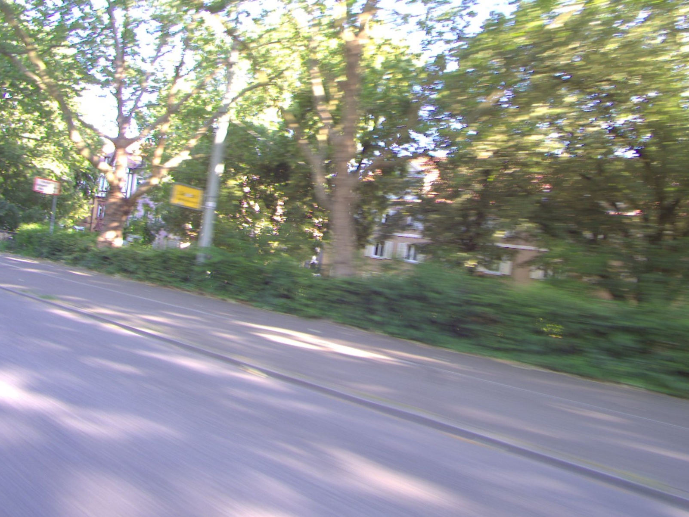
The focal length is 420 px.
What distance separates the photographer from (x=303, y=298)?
10950 millimetres

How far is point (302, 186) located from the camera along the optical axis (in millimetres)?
23276

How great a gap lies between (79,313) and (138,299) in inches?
103

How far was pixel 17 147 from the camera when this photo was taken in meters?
24.6

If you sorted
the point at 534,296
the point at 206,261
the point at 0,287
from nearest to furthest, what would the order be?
1. the point at 534,296
2. the point at 0,287
3. the point at 206,261

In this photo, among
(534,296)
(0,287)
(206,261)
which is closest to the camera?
(534,296)

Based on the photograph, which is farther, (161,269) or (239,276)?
(161,269)

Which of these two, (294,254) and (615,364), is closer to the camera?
(615,364)

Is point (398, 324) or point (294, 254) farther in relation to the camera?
point (294, 254)

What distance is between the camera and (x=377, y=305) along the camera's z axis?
9749 millimetres

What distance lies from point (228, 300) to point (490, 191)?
42.8ft

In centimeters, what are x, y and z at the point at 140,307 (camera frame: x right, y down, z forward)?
(-466, 108, 989)

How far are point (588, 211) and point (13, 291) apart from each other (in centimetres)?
2004

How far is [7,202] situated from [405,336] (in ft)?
98.7

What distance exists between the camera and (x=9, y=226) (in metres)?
26.6

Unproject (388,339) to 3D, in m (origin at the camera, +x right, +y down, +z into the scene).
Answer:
(0.97, 1.71, 9.22)

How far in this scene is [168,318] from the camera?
887 cm

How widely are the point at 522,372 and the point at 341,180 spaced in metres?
6.24

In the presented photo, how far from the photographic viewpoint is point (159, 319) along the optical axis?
8.70 meters

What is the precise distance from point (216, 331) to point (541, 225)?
1464 centimetres

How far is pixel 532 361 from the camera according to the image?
8.04 metres

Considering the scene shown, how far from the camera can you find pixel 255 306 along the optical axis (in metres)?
11.9

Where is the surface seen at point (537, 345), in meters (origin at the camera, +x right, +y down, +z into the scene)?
(3.72, 1.61, 8.01)
